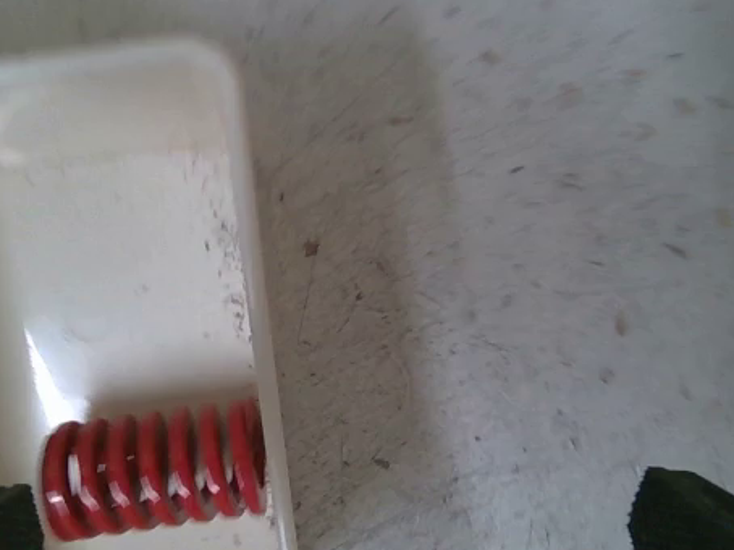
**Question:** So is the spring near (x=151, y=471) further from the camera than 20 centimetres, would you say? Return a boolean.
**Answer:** false

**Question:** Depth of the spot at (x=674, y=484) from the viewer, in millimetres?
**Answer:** 90 millimetres

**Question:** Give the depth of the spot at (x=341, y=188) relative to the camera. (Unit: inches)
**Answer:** 6.6 inches

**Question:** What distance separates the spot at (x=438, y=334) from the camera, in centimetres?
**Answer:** 17.7 centimetres

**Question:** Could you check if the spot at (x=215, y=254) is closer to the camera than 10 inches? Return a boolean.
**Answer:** true

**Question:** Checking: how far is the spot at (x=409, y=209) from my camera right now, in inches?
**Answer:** 6.8 inches

